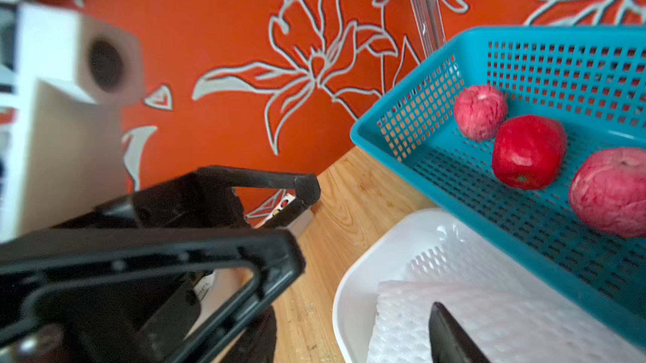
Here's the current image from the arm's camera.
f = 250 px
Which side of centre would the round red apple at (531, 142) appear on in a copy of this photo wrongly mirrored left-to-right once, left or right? left
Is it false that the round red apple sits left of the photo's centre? yes
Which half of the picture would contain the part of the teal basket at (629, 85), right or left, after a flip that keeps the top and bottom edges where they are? left
